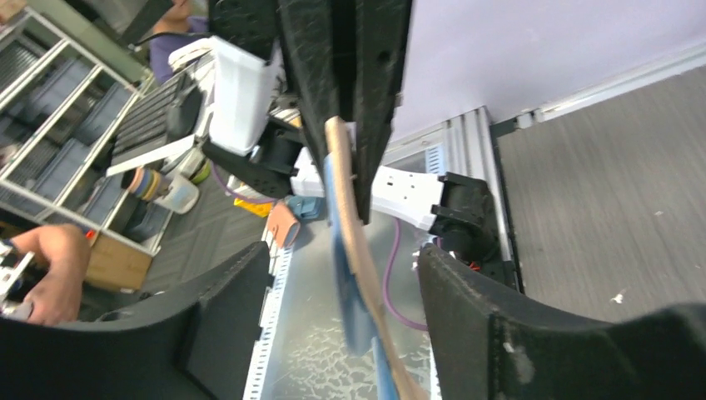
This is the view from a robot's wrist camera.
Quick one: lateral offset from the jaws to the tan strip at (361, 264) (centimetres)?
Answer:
right by 0.8
